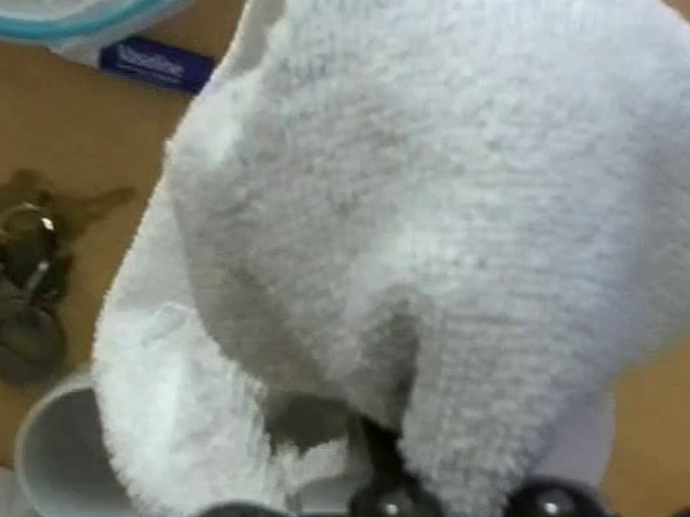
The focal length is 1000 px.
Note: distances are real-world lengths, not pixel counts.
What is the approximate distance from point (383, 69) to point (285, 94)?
0.014 metres

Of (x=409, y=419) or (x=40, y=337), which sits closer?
(x=409, y=419)

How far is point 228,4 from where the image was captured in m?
0.461

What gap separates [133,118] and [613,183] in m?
0.371

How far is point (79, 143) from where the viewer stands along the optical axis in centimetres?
47.7

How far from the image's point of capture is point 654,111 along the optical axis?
13.7cm

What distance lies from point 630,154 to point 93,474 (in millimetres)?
393

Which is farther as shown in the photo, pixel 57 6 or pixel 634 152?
pixel 57 6

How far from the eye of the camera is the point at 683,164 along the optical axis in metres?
0.140

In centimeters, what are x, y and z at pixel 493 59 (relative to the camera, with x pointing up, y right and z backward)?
(2.5, 1.9, -13.3)

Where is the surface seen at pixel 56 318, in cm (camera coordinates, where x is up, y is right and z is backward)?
(-3.0, -14.6, -49.1)

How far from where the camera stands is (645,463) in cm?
51.6

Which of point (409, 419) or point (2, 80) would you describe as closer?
point (409, 419)

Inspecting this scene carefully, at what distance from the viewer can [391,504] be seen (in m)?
0.126

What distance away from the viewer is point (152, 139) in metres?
0.477

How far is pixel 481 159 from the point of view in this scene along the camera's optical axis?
13.1 cm

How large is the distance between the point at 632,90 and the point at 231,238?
0.189 ft
